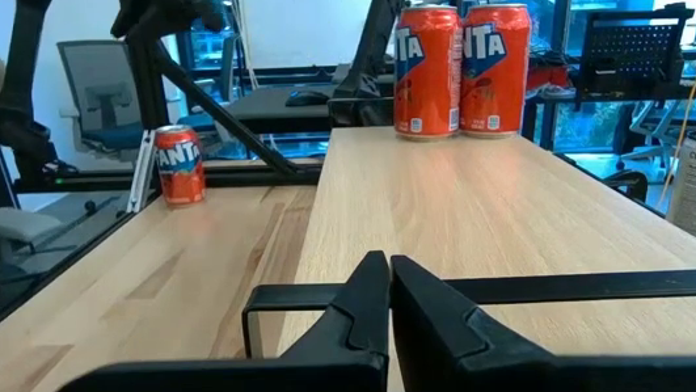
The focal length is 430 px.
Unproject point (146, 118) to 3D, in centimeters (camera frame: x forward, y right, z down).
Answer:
(73.3, -34.7, -13.3)

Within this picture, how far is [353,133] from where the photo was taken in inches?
18.42

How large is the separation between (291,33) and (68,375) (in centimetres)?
317.8

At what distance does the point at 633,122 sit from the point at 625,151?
27.7 centimetres

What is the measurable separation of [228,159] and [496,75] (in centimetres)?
65.3

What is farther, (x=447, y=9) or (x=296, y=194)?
(x=296, y=194)

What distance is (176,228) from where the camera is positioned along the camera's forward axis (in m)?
0.610

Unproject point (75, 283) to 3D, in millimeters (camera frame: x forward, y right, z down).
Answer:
(475, -304, 98)

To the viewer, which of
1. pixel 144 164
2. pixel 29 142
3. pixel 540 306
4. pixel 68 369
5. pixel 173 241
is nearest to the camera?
pixel 540 306

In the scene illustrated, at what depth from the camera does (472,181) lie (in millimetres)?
300

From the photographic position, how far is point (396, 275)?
3.51 inches

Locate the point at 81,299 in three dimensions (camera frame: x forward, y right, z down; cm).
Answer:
(44.3, -27.7, 10.8)

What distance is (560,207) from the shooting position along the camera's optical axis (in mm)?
243

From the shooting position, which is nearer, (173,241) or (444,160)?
(444,160)

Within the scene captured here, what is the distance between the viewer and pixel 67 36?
2.511 m

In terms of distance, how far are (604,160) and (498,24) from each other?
12.637ft

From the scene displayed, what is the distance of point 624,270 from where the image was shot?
0.590 feet

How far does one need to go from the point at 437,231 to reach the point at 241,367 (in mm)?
201

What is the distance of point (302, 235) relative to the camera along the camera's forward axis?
1.887ft

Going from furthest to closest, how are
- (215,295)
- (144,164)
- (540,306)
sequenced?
(144,164) > (215,295) > (540,306)

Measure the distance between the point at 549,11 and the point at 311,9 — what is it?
1795 millimetres

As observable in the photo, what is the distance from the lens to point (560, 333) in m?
0.139

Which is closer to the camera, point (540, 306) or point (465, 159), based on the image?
point (540, 306)
